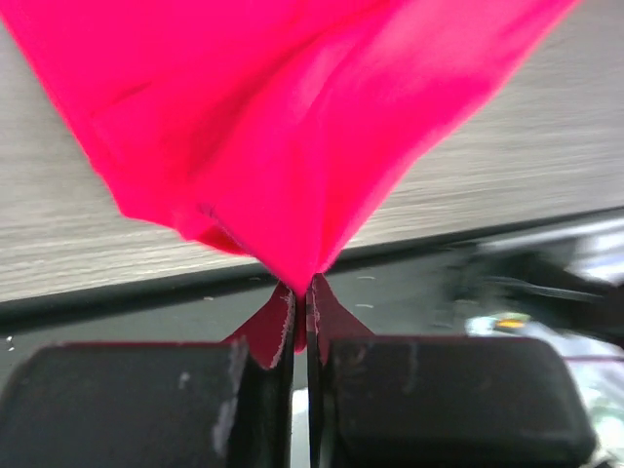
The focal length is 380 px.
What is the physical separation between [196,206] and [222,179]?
0.067 ft

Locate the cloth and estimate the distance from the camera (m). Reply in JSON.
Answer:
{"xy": [283, 146], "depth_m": 0.216}

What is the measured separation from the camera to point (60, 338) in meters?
0.22

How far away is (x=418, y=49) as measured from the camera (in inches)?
9.62

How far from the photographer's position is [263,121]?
0.21 meters

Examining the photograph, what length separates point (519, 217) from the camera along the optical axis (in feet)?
1.20

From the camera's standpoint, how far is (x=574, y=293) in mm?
322

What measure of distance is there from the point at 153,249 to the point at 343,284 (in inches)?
5.58

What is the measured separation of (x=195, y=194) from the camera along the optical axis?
205mm

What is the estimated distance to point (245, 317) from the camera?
0.881 ft

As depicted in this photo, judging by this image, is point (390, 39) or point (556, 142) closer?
point (390, 39)

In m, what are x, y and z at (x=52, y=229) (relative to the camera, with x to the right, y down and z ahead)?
(-0.134, -0.003, 0.195)

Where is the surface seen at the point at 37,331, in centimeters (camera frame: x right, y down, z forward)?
(-15.3, 5.3, 21.0)

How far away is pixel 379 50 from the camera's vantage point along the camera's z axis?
230mm

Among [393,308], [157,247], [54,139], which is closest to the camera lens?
[54,139]

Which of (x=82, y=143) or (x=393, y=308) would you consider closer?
(x=82, y=143)

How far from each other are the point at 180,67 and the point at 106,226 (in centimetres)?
9.3

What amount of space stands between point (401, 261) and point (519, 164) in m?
0.14
